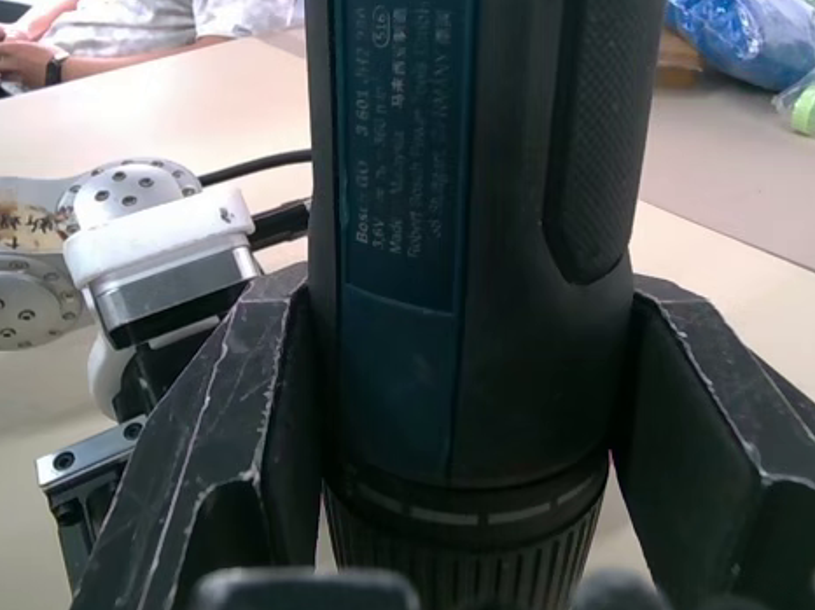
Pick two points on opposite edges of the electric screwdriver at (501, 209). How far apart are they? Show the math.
True size ≈ 3.2 cm
Opposite edges: (312, 209), (633, 209)
Size in the image = 633 − 312 = 321 px
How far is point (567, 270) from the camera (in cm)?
6.6
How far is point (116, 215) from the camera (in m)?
0.242
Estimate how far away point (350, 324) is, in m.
0.071
